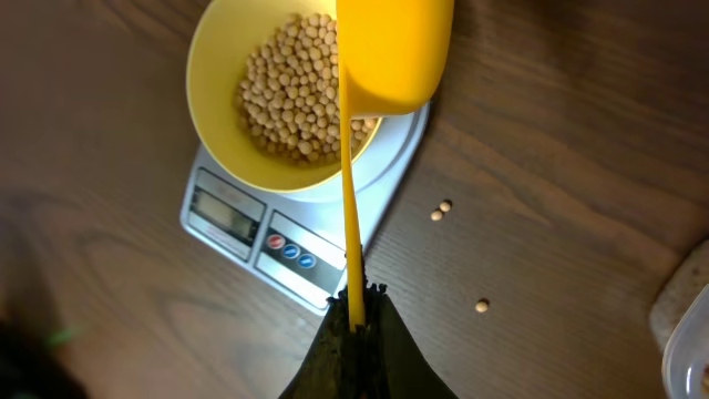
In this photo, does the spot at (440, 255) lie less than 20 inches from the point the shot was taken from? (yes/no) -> yes
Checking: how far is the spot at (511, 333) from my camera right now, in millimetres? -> It's 247 millimetres away.
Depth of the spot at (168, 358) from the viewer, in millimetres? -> It's about 347 millimetres away.
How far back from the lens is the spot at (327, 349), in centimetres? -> The depth is 6.9 centimetres.
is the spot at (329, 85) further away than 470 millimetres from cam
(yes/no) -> no
